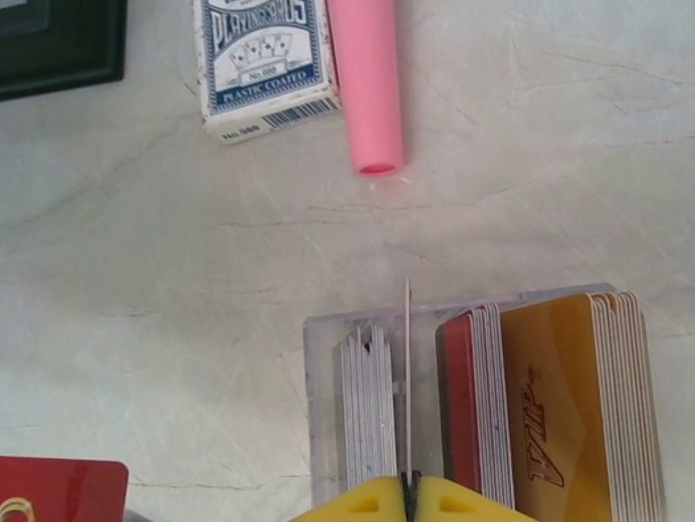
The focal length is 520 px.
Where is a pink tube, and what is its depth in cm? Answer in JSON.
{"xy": [360, 15], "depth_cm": 20.7}
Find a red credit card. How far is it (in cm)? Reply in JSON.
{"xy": [54, 512], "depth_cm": 10.9}
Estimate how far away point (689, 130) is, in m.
0.20
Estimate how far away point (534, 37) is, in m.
0.22
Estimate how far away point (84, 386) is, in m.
0.26
